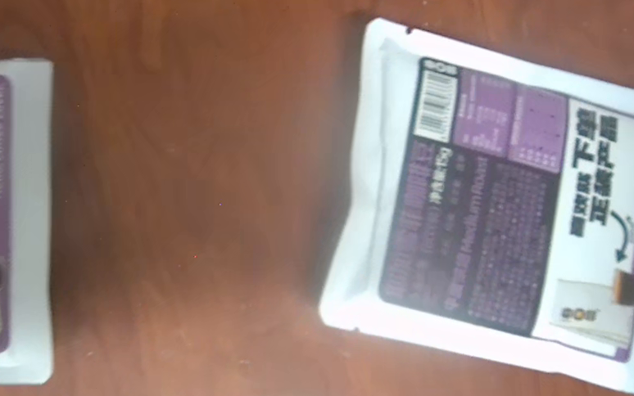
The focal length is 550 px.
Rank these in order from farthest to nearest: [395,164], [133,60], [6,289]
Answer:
[395,164] → [133,60] → [6,289]

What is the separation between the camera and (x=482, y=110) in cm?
21.4

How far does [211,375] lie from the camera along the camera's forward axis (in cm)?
18.2

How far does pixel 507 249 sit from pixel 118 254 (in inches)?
5.31

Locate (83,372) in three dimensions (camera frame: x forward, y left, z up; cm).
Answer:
(16.8, 7.6, -5.4)

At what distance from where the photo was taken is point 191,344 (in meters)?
0.18

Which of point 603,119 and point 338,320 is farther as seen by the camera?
point 603,119

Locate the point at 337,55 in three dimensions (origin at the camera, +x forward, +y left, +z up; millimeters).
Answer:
(203, -5, 47)

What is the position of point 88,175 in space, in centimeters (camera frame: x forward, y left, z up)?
(17.1, 7.6, 0.7)

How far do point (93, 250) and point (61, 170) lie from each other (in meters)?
0.03

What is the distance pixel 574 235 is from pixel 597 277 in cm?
1.7

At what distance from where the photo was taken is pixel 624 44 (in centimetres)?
24.0

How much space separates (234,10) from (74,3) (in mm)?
56

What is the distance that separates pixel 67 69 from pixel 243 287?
9.2 centimetres

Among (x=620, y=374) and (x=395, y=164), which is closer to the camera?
(x=395, y=164)

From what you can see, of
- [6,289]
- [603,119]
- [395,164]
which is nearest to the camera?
[6,289]

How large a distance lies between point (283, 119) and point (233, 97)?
0.74 inches

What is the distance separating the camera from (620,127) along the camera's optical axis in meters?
0.23

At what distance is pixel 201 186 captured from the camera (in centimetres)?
18.4

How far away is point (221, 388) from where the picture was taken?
183mm

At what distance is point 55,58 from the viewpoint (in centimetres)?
16.9

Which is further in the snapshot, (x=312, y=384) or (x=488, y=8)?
(x=488, y=8)

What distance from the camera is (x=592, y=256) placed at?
0.732ft
